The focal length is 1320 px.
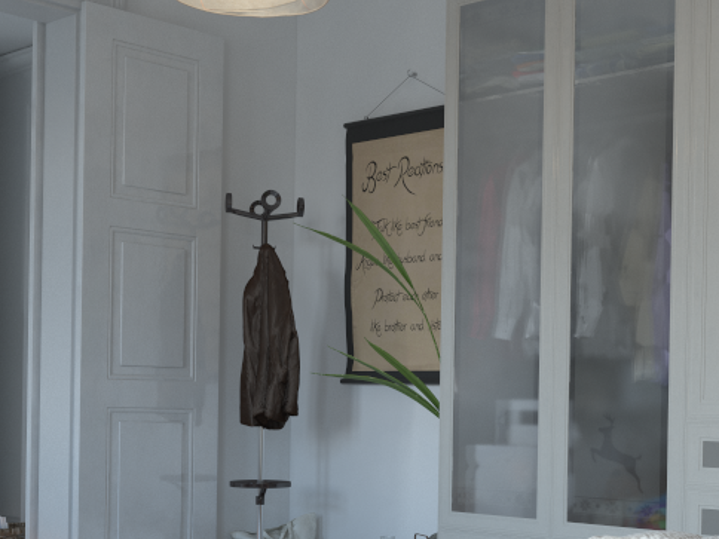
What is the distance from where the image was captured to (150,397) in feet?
17.8

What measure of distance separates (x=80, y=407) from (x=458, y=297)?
2.70 m

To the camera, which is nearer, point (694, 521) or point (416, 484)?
point (694, 521)

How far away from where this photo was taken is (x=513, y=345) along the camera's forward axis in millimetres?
6662

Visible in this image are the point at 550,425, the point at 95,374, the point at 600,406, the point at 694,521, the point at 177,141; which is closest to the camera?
the point at 694,521

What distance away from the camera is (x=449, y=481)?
4289 millimetres

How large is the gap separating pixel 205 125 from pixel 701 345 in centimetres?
273

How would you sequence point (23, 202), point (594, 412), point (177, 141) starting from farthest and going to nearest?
point (23, 202), point (594, 412), point (177, 141)

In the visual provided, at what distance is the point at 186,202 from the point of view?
5616 mm

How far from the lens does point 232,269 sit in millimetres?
5853

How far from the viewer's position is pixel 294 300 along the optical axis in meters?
6.07

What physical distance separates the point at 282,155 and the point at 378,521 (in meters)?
1.72

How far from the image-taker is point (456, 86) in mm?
4417

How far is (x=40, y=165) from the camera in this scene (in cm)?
556

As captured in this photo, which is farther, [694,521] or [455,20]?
[455,20]

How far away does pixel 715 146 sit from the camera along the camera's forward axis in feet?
12.1

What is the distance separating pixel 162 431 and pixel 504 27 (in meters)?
3.23

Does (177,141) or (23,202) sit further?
(23,202)

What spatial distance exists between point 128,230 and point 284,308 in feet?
2.25

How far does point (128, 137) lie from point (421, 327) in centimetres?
139

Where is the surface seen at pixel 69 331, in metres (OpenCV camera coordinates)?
(-1.14, 0.25, 5.30)

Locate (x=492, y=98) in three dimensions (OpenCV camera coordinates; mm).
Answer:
(718, -912, 7173)

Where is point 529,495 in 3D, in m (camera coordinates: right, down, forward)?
(0.84, 1.11, 6.38)
